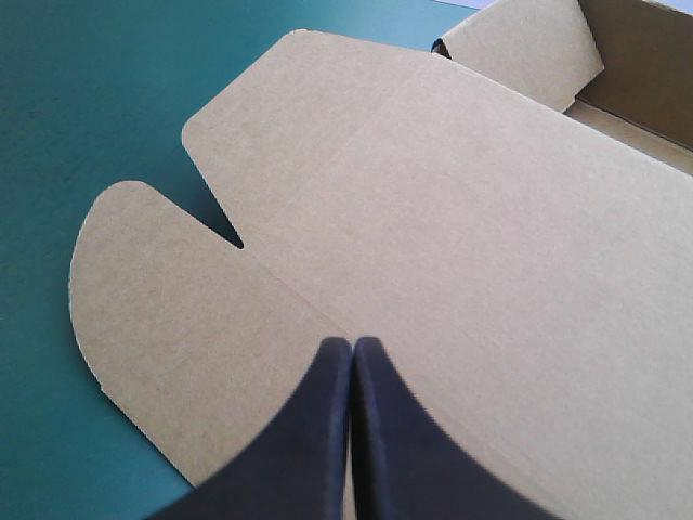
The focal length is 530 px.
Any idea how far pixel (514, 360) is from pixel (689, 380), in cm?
7.6 centimeters.
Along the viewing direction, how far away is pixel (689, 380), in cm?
24.5 centimeters.
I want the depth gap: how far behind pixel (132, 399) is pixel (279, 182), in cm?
5.4 centimeters.
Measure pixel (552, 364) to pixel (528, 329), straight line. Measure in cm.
1.9 centimeters.
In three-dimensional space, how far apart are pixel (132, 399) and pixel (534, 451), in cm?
19.5 centimeters.
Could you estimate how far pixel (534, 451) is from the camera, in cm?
23.9 centimeters.
